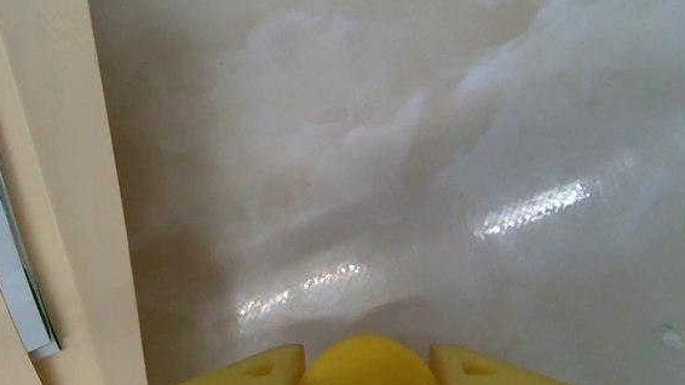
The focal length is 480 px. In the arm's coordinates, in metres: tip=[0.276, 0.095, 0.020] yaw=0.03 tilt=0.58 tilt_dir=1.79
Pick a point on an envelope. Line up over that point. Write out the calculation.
Envelope: at (1, 258)
Spot straight below the gripper: (365, 370)
Error right in the picture ~ -0.089 m
Error up in the picture ~ 0.022 m
Picture right, in the arm's axes = (cos(yaw), sin(yaw)) = (cos(0.03), sin(0.03)) = (1.000, 0.030)
Picture up, in the arm's axes = (-sin(yaw), cos(yaw)) = (-0.030, 1.000)
Move = error right * picture right + error up * picture up = -0.089 * (1.000, 0.030) + 0.022 * (-0.030, 1.000) = (-0.090, 0.019) m
Target = tip + move = (0.276, 0.095) + (-0.090, 0.019) = (0.186, 0.114) m
Distance to move = sqrt((-0.090)**2 + 0.019**2) = 0.092 m
Lined up already (within 0.02 m)? 0.092 >= 0.02, so no
